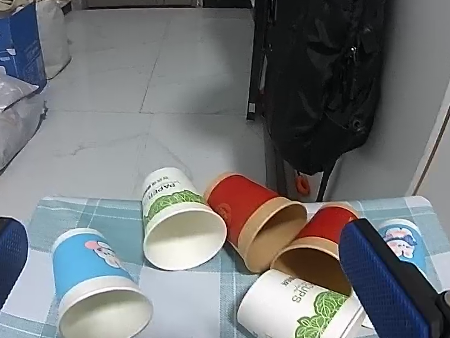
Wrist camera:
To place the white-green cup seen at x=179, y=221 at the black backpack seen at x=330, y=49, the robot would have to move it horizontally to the right in the image.
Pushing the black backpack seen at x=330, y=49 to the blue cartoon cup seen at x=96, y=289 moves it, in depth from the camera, closer
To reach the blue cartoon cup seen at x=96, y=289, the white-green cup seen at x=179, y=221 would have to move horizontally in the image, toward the left.
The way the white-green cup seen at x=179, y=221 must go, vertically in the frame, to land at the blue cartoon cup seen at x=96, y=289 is down.
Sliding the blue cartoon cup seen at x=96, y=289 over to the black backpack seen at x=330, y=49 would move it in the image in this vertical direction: up.
